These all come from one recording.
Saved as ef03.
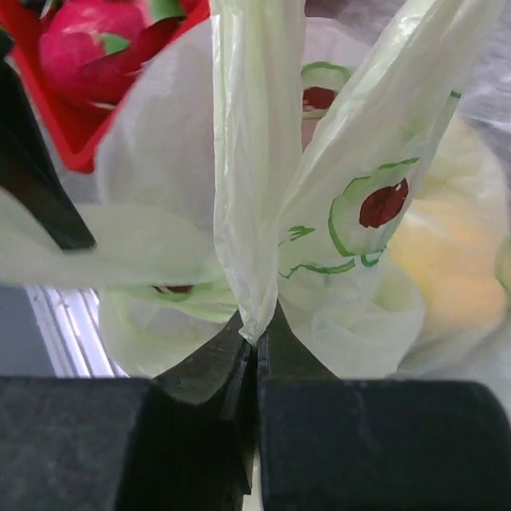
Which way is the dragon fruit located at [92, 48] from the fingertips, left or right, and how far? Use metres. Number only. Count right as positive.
-0.134
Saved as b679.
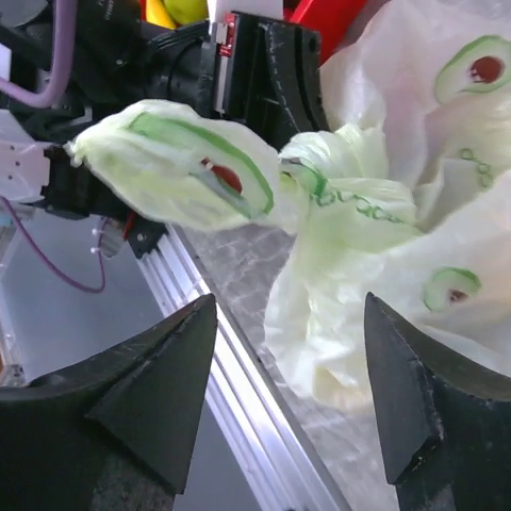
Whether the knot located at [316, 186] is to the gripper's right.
Yes.
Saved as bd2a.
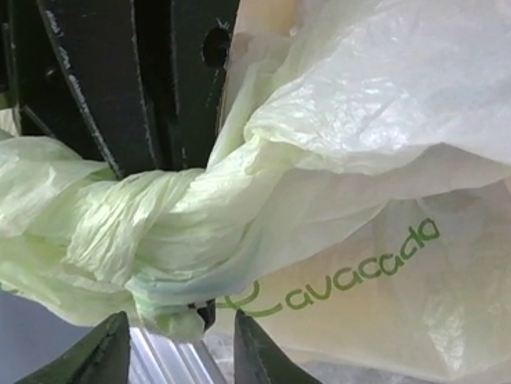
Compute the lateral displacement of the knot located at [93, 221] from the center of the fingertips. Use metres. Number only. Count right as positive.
-0.019
